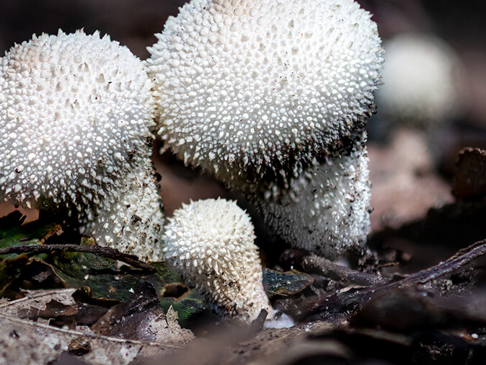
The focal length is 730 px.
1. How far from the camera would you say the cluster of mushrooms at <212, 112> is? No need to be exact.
114 millimeters
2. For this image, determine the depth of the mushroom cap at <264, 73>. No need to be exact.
111 millimeters
